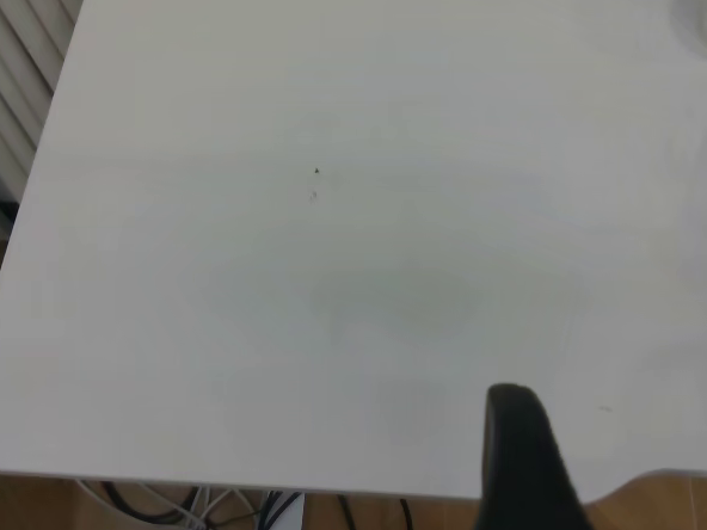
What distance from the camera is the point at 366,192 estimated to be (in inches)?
21.44

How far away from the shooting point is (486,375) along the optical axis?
0.481 m

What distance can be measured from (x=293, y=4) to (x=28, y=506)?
107.6 centimetres

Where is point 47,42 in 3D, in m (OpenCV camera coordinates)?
(-0.332, -0.242, 0.814)

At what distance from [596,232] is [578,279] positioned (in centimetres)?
4.1

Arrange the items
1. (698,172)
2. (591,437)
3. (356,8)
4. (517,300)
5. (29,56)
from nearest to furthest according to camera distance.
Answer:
(591,437) → (517,300) → (698,172) → (356,8) → (29,56)

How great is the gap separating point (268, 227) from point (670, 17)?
0.374m

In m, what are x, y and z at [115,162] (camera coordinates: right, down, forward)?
(-0.181, -0.078, 0.566)

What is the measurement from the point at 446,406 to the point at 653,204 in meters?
0.215

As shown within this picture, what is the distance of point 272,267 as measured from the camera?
0.522 m

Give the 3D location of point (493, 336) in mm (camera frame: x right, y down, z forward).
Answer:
(95, 48, 492)

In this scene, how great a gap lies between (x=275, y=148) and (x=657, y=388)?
1.055ft

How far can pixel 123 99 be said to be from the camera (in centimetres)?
59.1

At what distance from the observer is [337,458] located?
0.463m

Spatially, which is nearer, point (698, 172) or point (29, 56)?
point (698, 172)

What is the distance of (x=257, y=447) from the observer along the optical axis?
46.9cm

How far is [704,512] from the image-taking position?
117.5cm

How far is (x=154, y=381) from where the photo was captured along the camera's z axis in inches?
19.32

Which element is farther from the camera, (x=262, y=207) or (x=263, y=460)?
(x=262, y=207)

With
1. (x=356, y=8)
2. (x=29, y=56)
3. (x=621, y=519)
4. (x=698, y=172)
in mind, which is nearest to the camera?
(x=698, y=172)

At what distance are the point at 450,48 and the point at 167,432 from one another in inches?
14.51

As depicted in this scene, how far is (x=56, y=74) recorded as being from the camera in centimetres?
85.7

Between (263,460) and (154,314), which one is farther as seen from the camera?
(154,314)
